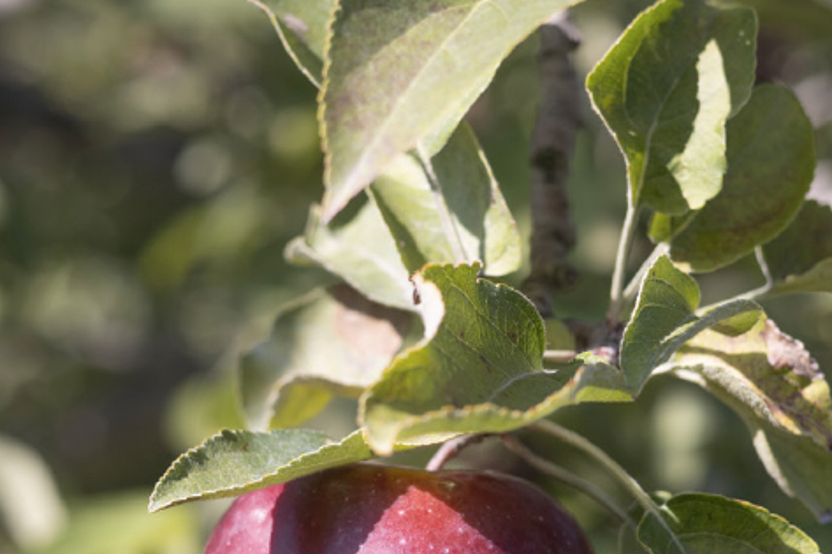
Query: How far is the thin twig @ (x=554, y=164) from me, looking through this camera?
Result: 41.4 centimetres
Query: depth from camera for the spot at pixel (x=366, y=329)
Result: 42.3 centimetres
Query: Looking at this photo, what's the depth of the spot at pixel (x=702, y=243)?
Result: 38.3 centimetres
